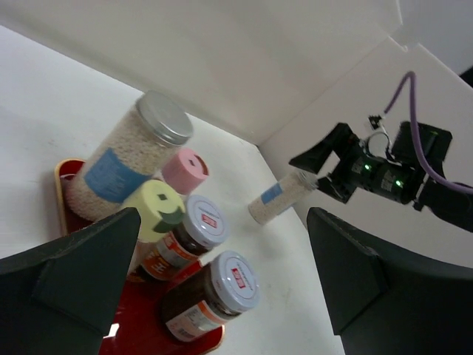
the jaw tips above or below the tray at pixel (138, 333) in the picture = above
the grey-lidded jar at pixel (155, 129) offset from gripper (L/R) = 0.060 m to the left
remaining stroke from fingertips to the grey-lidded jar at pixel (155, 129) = 0.111 m
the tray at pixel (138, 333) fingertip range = 0.203 m
